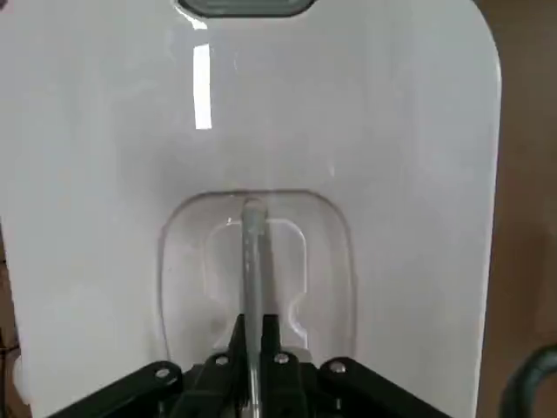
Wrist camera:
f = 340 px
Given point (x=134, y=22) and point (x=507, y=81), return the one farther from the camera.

Point (x=507, y=81)

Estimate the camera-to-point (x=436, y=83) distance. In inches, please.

6 in

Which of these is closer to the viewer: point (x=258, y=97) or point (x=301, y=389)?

Point (x=301, y=389)

